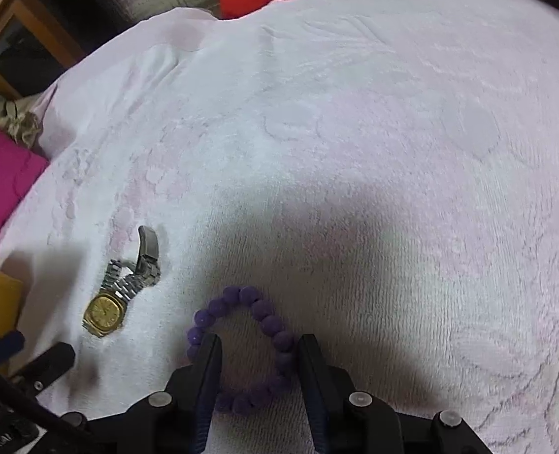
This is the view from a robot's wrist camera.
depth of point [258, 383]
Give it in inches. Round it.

5 inches.

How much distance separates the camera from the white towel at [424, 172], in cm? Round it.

14 centimeters.

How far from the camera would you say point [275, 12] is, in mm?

391 millimeters.

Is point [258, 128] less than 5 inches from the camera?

No.

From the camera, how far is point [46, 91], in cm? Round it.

55 centimeters.

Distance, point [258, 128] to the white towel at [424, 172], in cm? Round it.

11 centimeters.

